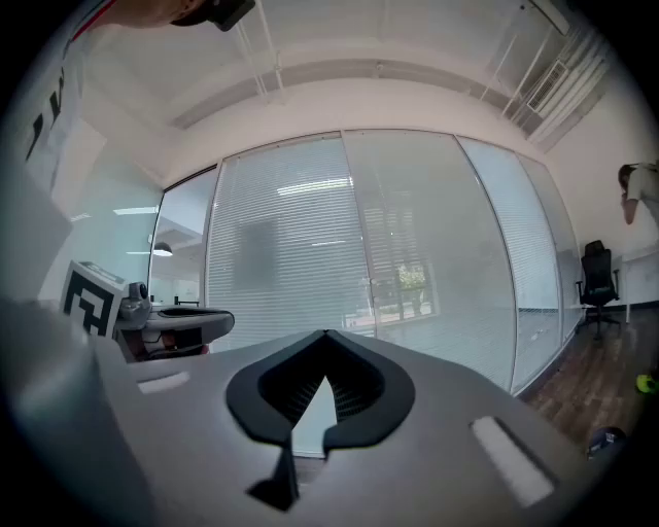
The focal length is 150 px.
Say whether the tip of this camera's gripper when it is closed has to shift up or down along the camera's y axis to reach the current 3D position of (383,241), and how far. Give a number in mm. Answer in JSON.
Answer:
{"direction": "up", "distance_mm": 147}

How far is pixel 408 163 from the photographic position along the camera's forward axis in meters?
0.807

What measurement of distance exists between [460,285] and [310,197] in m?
0.935

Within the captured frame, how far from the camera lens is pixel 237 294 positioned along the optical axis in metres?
0.772

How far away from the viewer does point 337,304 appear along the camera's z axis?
71.6 cm

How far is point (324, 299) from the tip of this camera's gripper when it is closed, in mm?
634

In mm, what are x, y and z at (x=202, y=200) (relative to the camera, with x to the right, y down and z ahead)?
(-969, -458, 941)

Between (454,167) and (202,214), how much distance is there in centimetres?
177.6

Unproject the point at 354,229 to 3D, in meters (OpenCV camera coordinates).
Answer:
(0.125, -0.159, 0.771)

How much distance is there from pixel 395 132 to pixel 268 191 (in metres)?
0.973

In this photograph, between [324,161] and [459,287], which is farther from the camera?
[324,161]

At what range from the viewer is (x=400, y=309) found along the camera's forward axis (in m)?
0.673

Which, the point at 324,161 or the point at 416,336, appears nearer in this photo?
the point at 416,336

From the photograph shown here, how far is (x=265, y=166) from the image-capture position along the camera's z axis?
91.2 centimetres

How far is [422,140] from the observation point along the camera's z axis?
83.2cm

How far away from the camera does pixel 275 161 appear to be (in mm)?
911

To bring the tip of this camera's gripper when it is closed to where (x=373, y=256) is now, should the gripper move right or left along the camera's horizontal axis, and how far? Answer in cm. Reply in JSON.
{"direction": "right", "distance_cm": 21.5}

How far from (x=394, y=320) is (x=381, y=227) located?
17.91 inches

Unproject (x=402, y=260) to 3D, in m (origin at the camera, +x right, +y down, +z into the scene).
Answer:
(0.349, 0.002, 0.713)

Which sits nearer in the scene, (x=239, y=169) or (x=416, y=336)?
(x=416, y=336)

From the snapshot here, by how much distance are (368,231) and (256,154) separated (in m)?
0.973

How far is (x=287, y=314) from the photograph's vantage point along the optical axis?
72.9 cm

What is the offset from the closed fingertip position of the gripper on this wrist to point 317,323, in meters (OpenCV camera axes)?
(-0.052, 0.248, 0.600)

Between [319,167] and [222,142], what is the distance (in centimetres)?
101.0

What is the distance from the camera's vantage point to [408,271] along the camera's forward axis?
2.297 feet
